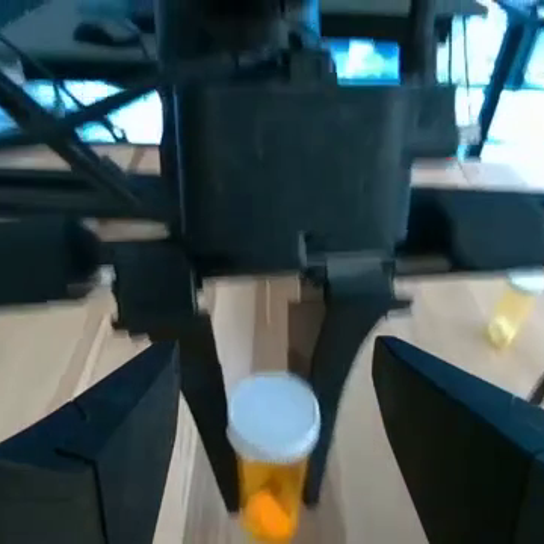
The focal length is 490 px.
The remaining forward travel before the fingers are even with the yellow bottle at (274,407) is 0.019 m.
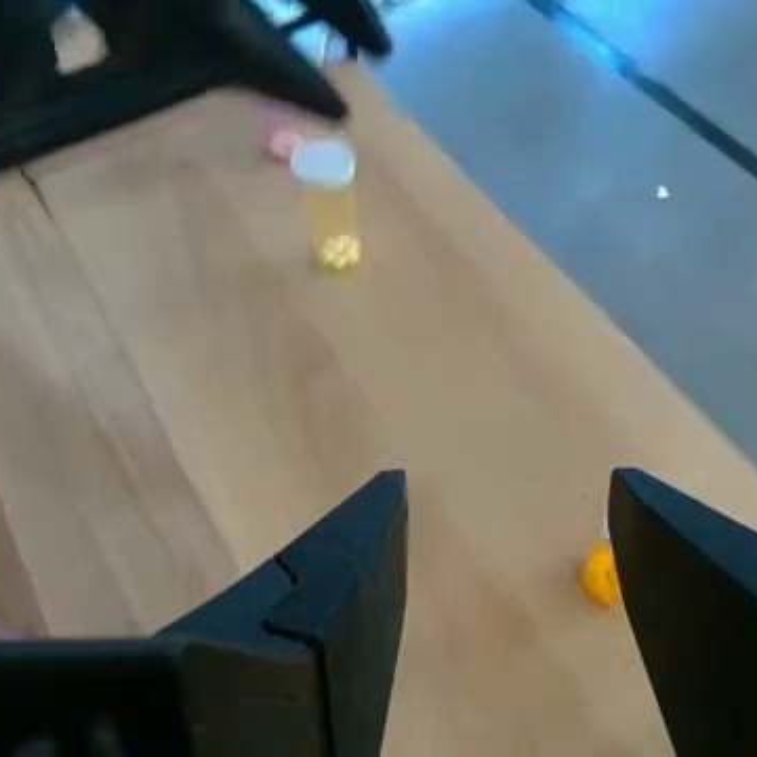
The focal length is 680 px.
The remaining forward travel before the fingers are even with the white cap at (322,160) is 0.205 m.
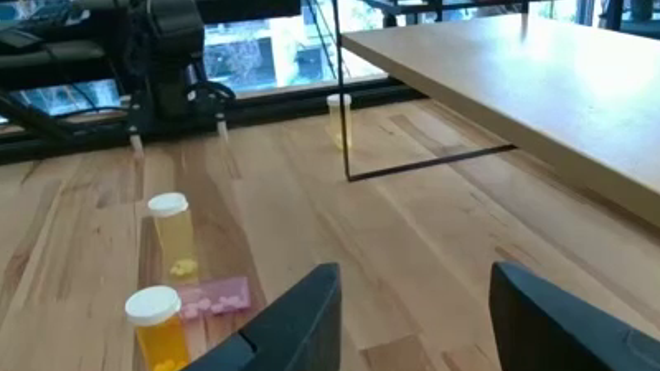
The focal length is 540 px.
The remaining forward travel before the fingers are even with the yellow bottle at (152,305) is 0.139 m.
